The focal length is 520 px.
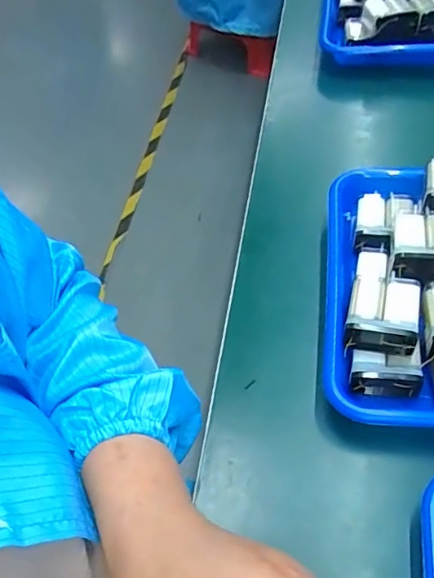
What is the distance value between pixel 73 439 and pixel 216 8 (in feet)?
7.225

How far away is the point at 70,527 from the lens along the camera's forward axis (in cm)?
21.1

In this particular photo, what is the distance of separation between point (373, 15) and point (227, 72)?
6.623 ft

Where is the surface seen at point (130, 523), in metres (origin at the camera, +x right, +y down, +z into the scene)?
(-0.039, 0.107, 0.219)

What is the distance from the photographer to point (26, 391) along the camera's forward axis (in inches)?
10.21

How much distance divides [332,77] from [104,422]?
52.6 cm

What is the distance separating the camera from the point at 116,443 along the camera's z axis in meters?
0.261

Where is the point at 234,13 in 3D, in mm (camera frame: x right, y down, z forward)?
(71, -995, 2146)

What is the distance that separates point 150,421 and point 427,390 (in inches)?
7.50

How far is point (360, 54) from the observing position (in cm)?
63.0

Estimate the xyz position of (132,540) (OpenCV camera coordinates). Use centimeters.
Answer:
(-3.7, 11.1, 21.0)

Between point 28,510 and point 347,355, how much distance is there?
234 millimetres

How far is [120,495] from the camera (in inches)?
9.22

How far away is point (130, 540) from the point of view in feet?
0.695

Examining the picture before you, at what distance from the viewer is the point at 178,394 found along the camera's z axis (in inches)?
12.51

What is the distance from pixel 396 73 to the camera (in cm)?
63.2

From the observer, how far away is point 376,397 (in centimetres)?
35.2
